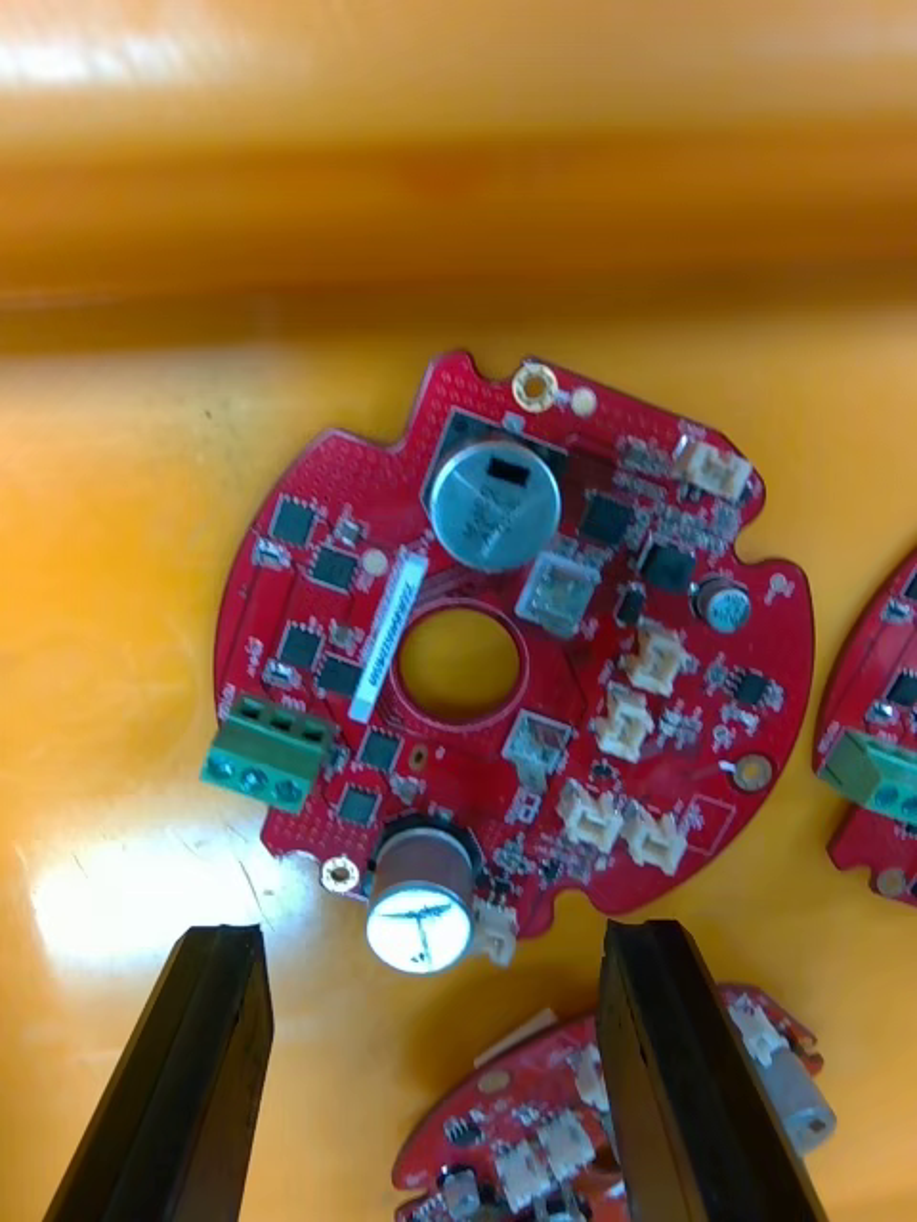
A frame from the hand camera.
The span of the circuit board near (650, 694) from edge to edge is 9 cm.
